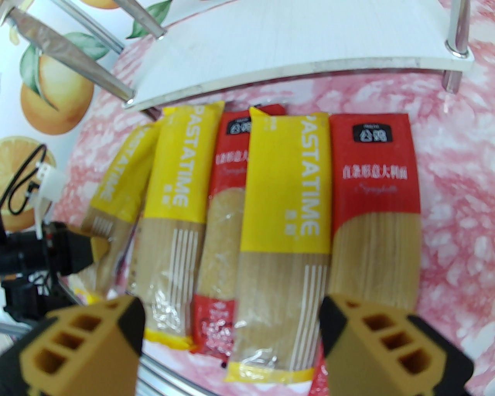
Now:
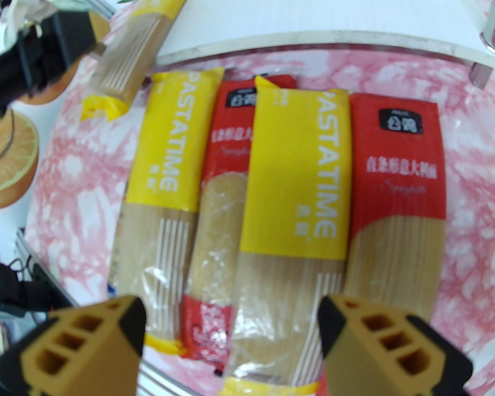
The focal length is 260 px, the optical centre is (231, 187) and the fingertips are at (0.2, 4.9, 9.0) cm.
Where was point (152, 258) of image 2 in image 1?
[167, 263]
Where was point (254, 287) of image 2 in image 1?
[253, 280]
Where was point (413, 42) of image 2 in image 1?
[381, 62]
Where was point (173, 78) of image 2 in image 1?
[181, 112]
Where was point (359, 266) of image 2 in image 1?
[341, 258]
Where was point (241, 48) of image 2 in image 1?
[238, 83]
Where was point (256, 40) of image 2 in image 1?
[248, 76]
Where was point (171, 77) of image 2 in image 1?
[180, 111]
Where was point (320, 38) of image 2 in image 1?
[301, 70]
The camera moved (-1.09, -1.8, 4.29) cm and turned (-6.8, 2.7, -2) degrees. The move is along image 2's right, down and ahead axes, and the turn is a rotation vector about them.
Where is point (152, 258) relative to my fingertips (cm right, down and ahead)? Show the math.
In image 1: (167, 263)
Lens distortion: small
Corrected for the turn = (167, 263) rotated by (6.8, -2.7, 2) degrees = (154, 229)
Shift in y = 229 - 258 = -29 px
Pixels from centre = 229 - 187 = 42 px
Depth = (focal length × move down - pixels from centre × move ahead) / shift = (260 × (-1.8) - 42 × 4.29) / (-29) = (-468 - 180.18) / (-29) = -648.18 / (-29) = 22.4 cm
Right of the camera ≈ -7.2 cm
Down from the camera ≈ 6.5 cm
From the fingertips = (right, down, depth) - fingertips = (-7.2, 6.5, 22.4) - (0.2, 4.9, 9.0) = (-7.4, 1.6, 13.4) cm
Between the fingers? no
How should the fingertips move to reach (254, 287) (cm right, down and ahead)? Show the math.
In image 1: (253, 280)
Lens distortion: small
Corrected for the turn = (253, 280) rotated by (6.8, -2.7, 2) degrees = (238, 247)
Shift in y = 247 - 287 = -40 px
Pixels from centre = 247 - 187 = 60 px
Depth = (focal length × move down - pixels from centre × move ahead) / shift = (260 × (-1.8) - 60 × 4.29) / (-40) = (-468 - 257.4) / (-40) = -725.4 / (-40) = 18.1 cm
Right of the camera ≈ 1.7 cm
Down from the camera ≈ 7.4 cm
From the fingertips = (right, down, depth) - fingertips = (1.7, 7.4, 18.1) - (0.2, 4.9, 9.0) = (1.5, 2.5, 9.1) cm
Between the fingers? no
